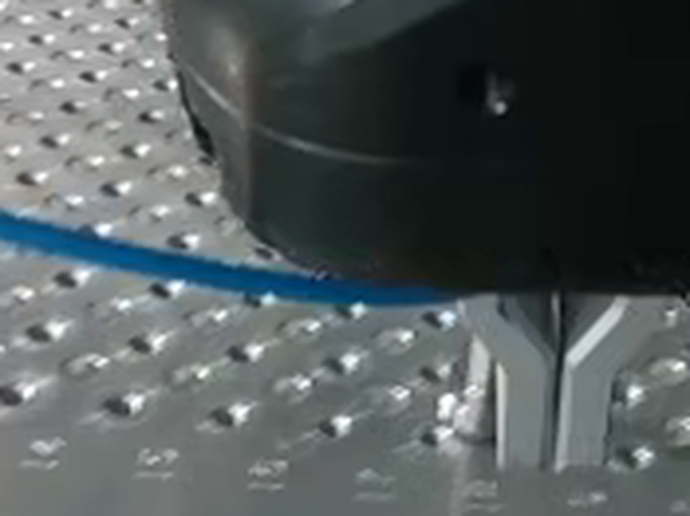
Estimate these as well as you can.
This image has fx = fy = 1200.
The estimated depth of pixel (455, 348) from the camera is 0.258 m.
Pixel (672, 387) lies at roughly 0.251 m from the camera.
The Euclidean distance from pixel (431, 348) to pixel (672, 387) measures 0.052 m.
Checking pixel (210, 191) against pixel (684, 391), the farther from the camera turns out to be pixel (210, 191).
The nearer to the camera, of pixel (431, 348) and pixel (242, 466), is pixel (242, 466).
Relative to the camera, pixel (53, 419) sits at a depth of 0.231 m.
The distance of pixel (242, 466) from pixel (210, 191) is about 0.102 m.
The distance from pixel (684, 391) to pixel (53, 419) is 0.129 m.
